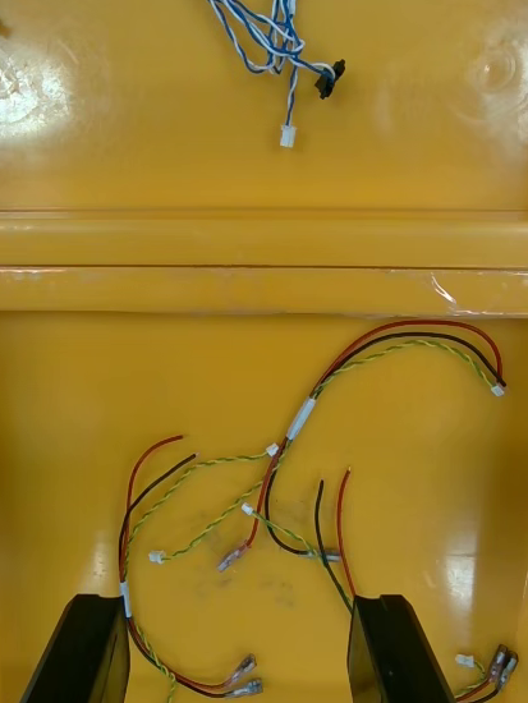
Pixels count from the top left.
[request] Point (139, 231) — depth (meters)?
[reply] About 0.167 meters from the camera.
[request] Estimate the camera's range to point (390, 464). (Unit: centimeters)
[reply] Point (390, 464) sits about 25.4 centimeters away.
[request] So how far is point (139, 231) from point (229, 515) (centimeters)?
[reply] Roughly 15.9 centimeters.
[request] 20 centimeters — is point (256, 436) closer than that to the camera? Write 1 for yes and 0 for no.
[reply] 0
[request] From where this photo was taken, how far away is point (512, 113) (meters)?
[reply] 0.215 meters from the camera.
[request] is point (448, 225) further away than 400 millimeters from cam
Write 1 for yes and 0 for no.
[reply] 0
